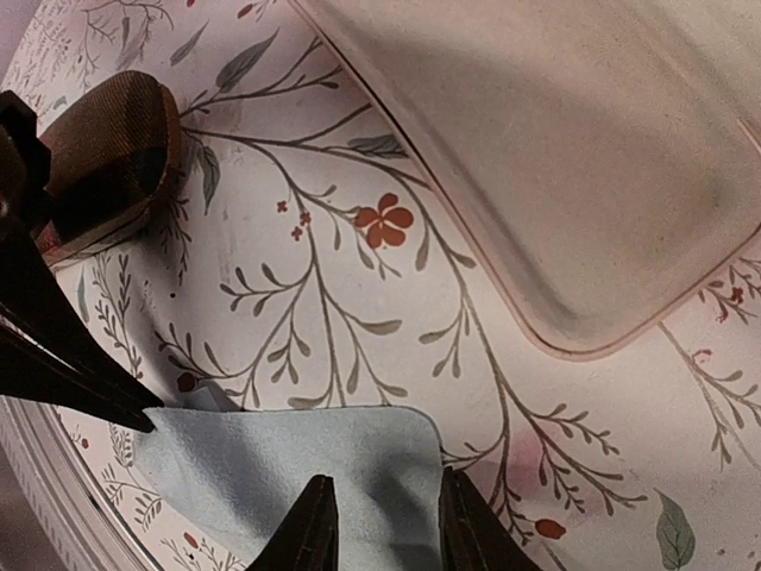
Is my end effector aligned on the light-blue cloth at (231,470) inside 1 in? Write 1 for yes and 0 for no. 0
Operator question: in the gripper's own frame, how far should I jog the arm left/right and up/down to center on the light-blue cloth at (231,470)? 2.0 in left / 0.8 in down
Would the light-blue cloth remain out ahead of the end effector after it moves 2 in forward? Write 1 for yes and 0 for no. 0
